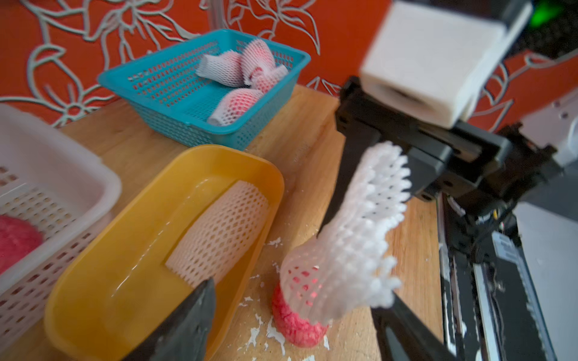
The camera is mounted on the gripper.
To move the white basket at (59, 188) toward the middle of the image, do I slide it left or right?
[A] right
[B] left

A

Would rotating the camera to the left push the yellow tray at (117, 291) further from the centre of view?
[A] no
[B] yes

A

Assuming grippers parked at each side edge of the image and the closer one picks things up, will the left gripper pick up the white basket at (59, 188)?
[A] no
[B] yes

B

